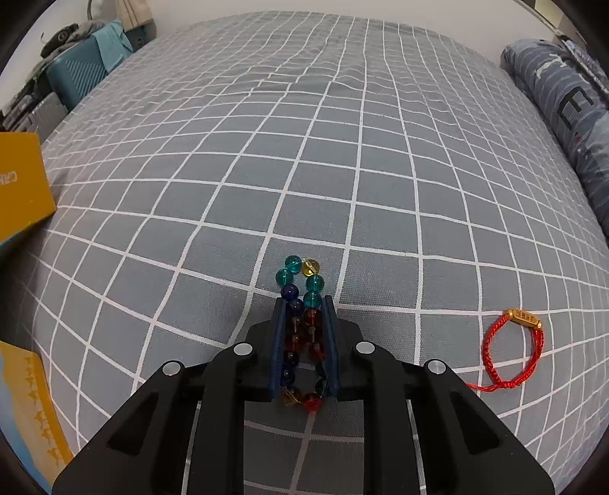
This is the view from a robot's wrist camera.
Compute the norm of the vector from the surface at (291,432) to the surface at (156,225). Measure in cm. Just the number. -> 15.9
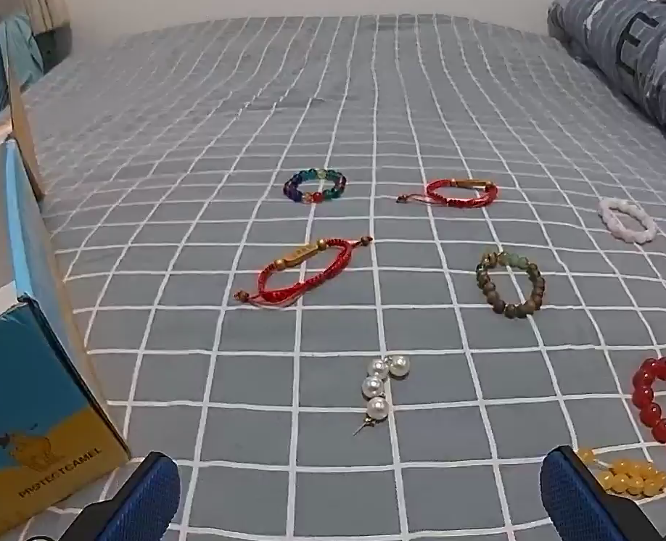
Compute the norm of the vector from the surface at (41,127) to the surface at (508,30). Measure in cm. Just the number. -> 113.7
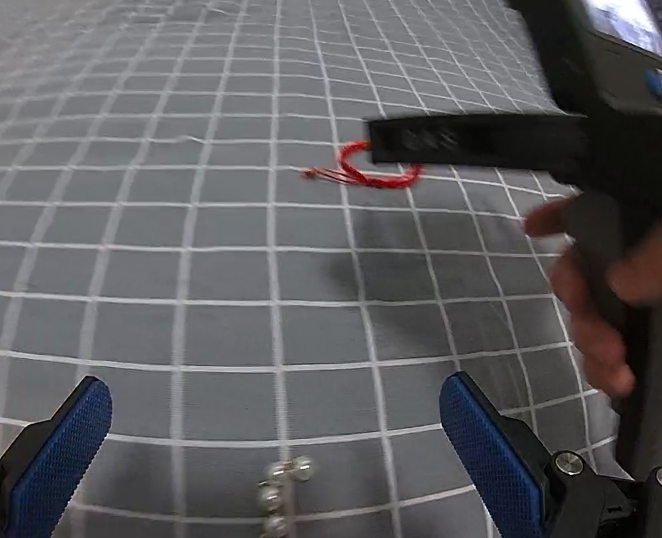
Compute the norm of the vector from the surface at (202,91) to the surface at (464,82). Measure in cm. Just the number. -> 31.7
